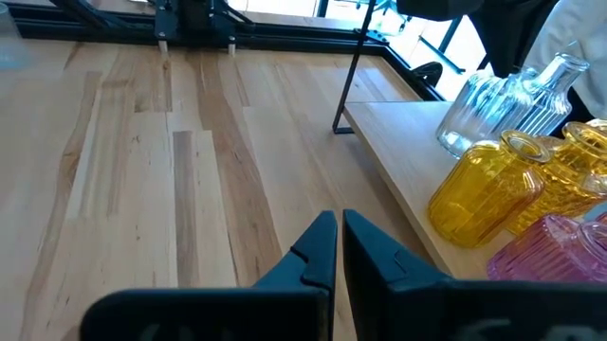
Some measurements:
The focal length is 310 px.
Prompt: A scan reads the image's pixels row by row starting from the top. Which does it reach first, the amber-yellow vase at 491,186 or the ribbed pink vase at 557,254?
Response: The amber-yellow vase

Prompt: If this picture were rotated 90 degrees counterclockwise, which of the amber-yellow vase at 491,186 or the ribbed pink vase at 557,254 would be further left?
Response: The amber-yellow vase

Prompt: If the ribbed pink vase at 557,254 were pushed directly away from the centre of the photo, which way would it move in the image, left or right?
Response: Right

Prompt: If the photo were mistakenly rotated 180 degrees and then flipped left-to-right, which side of centre would the ribbed pink vase at 557,254 be on, right or left?
Response: Right

